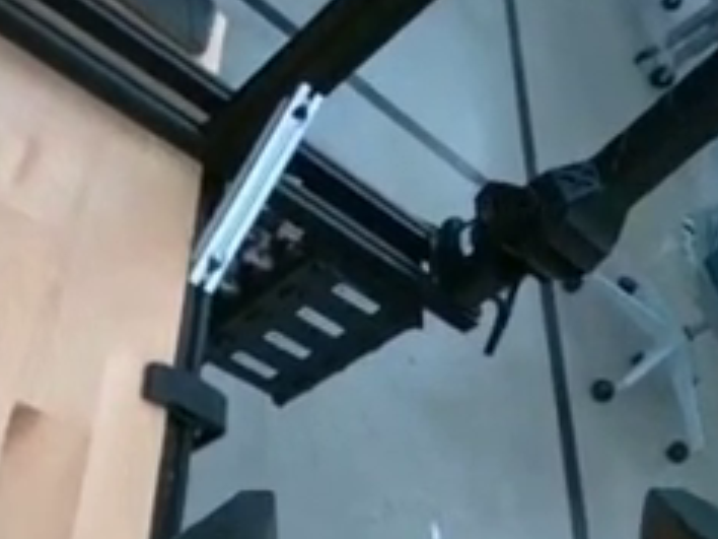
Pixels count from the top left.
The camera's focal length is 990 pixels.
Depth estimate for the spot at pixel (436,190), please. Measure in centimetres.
293.0
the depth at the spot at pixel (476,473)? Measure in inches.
93.1
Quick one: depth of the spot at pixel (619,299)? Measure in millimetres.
3497
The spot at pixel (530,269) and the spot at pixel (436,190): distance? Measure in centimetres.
210.5
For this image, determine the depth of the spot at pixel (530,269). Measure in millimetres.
840
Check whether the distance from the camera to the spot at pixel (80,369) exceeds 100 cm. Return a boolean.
False
